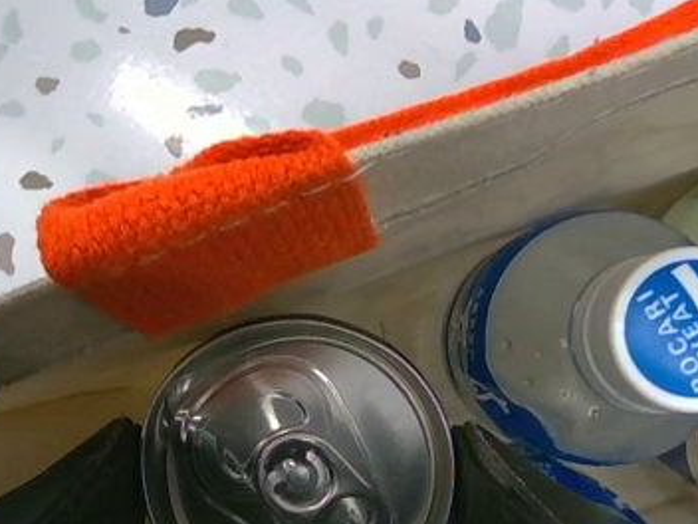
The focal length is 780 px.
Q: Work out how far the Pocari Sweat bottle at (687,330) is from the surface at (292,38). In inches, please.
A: It comes to 10.3 in.
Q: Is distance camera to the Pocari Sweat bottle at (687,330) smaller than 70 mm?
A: No
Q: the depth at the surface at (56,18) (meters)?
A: Maybe 0.365 m.
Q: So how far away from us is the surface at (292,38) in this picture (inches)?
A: Roughly 14.2 in from the viewpoint.
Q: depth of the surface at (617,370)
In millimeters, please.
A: It's roughly 143 mm from the lens.
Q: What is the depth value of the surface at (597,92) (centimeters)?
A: About 10.9 cm.
